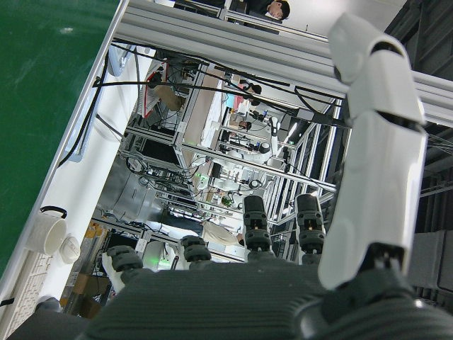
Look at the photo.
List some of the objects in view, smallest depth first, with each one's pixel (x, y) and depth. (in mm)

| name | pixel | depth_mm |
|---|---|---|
| green panel | [49, 49] | 254 |
| white mug | [47, 234] | 714 |
| white keyboard | [30, 282] | 812 |
| white computer mouse | [69, 251] | 998 |

